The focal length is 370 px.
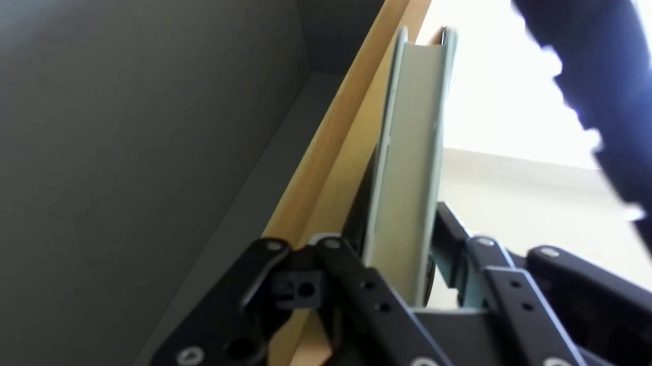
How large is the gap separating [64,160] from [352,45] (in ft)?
1.566

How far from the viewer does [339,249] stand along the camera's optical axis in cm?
12.3

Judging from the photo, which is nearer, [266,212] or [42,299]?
[42,299]

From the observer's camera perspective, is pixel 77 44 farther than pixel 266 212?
No

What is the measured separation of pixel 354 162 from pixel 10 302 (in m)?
0.279

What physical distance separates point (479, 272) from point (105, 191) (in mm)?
342

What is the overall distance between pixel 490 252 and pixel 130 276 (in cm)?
38.8

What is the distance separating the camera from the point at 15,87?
0.832 feet

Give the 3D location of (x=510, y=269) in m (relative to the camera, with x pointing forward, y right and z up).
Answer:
(0.107, 0.052, -0.024)

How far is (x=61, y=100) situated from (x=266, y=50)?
12.71 inches

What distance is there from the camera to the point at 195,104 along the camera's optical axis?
436 millimetres

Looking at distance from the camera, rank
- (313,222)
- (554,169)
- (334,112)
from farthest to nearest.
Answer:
(554,169) → (334,112) → (313,222)

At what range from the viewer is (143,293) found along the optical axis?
0.423 metres

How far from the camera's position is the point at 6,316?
11.13 inches

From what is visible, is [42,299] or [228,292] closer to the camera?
[228,292]

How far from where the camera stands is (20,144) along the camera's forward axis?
0.868ft

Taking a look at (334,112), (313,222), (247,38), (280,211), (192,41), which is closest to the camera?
(313,222)

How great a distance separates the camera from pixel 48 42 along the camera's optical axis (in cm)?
26.8

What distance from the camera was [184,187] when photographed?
0.452 metres

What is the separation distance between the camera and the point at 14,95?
0.255 metres

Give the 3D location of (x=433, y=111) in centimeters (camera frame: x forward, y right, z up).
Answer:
(14.7, 4.1, 2.9)

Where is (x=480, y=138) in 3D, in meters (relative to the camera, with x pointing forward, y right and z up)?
(0.961, 0.391, 0.118)

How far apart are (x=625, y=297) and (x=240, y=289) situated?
0.101 metres
